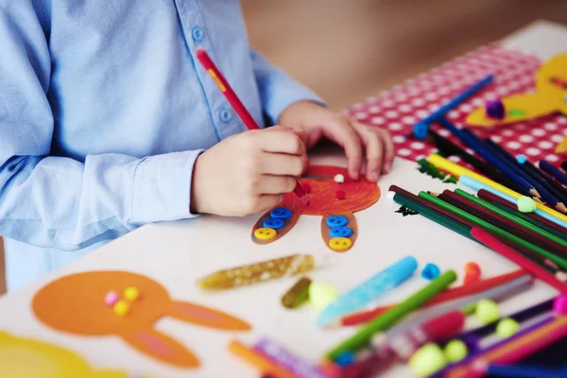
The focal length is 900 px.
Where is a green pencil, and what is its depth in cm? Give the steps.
Pixel: (393, 315)
Edge pixels: (328, 357), (455, 273)
Size in pixels = sqrt((455 - 328)**2 + (357 - 273)**2) = 152 px
Actual size ~ 9.2 cm
Distance = focal length * actual size / size in pixels = 900 * 9.2 / 152 = 54.5 cm
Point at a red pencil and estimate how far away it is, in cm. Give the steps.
Pixel: (437, 300)
Edge pixels: (333, 324), (525, 273)
Size in pixels = sqrt((525 - 333)**2 + (324 - 273)**2) = 199 px
Actual size ~ 12.7 cm
Distance = focal length * actual size / size in pixels = 900 * 12.7 / 199 = 57.4 cm
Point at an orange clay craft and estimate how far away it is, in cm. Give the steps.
Pixel: (125, 313)
Edge pixels: (36, 294), (249, 328)
Size in pixels = sqrt((249 - 36)**2 + (328 - 294)**2) = 216 px
Actual size ~ 13.7 cm
Distance = focal length * actual size / size in pixels = 900 * 13.7 / 216 = 57.1 cm
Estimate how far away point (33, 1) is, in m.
0.673
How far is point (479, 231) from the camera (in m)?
0.617
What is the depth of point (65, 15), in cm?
68.3
